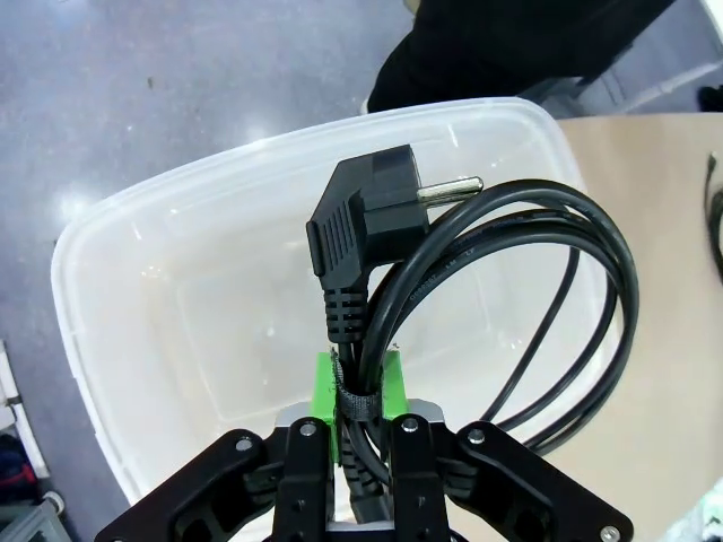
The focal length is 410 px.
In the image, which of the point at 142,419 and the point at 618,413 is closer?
the point at 142,419

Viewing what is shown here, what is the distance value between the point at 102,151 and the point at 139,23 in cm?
52.1

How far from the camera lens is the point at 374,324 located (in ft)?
0.425

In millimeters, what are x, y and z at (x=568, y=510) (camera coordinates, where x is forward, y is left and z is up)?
(72, -46, -52)

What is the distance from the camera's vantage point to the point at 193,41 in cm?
116.6

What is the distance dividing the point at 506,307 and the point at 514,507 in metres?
0.277

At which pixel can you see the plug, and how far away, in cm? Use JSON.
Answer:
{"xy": [367, 209], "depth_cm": 12.1}

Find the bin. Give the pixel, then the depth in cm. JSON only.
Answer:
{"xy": [147, 282], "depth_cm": 28.7}

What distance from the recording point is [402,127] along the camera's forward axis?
0.234 m

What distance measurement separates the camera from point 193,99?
3.829ft

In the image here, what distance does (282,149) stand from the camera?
8.55 inches

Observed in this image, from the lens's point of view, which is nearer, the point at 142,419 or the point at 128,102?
the point at 142,419

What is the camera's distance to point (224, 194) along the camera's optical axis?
0.241m

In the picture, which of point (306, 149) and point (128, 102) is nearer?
point (306, 149)

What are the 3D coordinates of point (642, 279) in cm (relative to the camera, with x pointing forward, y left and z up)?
(38.3, -31.6, -0.2)

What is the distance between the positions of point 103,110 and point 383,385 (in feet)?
4.796

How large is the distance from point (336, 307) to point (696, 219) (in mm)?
536

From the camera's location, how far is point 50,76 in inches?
42.81

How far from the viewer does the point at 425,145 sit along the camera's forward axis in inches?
10.78
